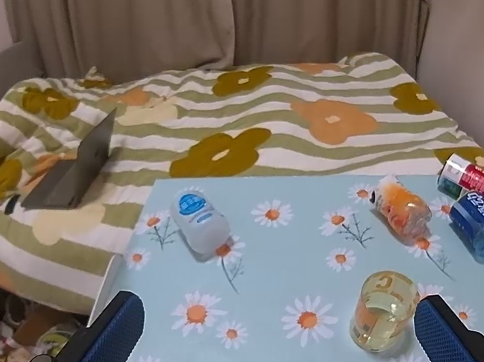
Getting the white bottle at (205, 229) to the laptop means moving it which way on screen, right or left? left
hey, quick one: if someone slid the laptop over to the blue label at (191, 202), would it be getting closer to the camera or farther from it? closer
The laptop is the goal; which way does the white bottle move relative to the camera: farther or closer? farther
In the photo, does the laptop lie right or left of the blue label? left
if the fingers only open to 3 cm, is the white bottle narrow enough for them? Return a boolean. false
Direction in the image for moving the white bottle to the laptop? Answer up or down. up
